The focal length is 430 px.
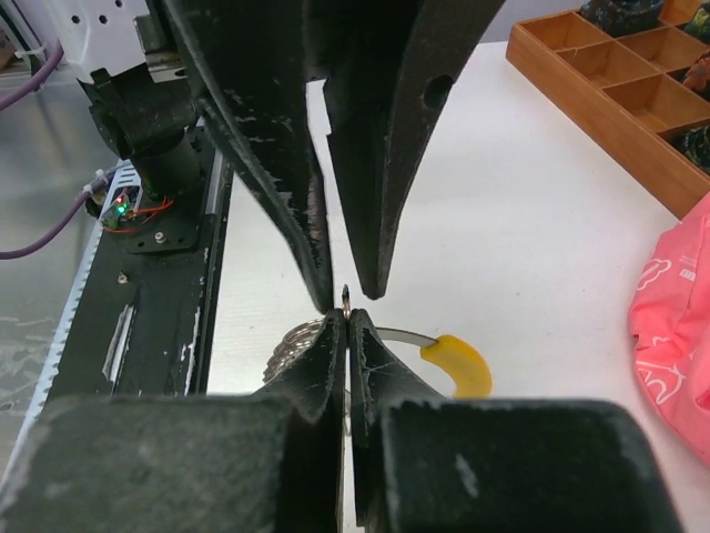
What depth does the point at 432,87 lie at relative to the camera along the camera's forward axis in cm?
9.7

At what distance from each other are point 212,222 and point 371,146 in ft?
1.209

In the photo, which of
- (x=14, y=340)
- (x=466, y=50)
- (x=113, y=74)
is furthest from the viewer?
(x=14, y=340)

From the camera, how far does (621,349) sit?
1.120 ft

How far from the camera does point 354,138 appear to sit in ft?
0.400

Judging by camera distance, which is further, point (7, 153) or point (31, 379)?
point (7, 153)

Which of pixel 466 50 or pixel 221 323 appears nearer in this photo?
pixel 466 50

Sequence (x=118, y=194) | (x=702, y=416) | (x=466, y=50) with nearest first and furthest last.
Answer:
(x=466, y=50) < (x=702, y=416) < (x=118, y=194)

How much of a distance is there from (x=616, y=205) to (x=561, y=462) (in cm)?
47.7

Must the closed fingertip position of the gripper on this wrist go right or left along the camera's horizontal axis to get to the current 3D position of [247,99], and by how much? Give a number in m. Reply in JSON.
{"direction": "left", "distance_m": 0.018}

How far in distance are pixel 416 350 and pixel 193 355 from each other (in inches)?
7.27

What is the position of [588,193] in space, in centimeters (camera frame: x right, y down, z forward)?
(24.1, -7.6, 44.4)

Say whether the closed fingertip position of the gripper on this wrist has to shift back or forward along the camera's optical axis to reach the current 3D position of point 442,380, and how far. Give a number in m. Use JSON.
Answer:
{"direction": "forward", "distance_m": 0.187}

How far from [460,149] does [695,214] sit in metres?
0.231

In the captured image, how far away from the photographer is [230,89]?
7.8cm

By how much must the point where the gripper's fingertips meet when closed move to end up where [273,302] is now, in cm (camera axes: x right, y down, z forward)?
(-7.1, 1.4, 23.8)

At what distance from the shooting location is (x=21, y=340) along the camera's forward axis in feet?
1.230

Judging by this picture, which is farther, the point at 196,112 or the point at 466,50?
the point at 196,112

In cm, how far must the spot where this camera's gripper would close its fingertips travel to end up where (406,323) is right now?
22.4

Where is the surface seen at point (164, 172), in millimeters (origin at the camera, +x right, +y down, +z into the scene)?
(-190, -95, 430)

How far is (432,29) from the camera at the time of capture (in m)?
0.083

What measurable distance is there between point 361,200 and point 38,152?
1.907 ft

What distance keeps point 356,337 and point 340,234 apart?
320mm

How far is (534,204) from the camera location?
439mm

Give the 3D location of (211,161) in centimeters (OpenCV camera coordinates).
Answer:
(-16.5, -12.2, 49.7)

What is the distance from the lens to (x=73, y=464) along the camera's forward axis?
0.031 metres

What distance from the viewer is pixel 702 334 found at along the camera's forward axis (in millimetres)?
306
